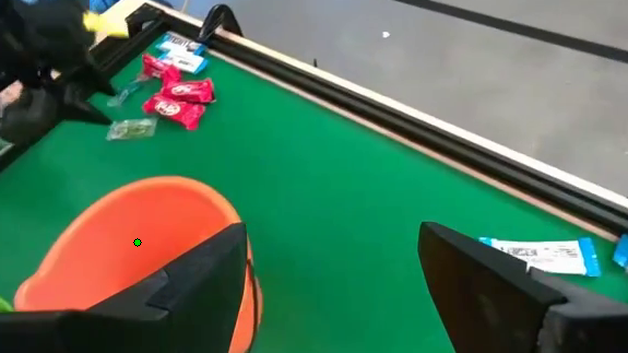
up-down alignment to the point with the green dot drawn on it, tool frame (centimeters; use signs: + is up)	-11
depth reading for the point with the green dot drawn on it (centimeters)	32
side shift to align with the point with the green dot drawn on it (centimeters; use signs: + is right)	-16
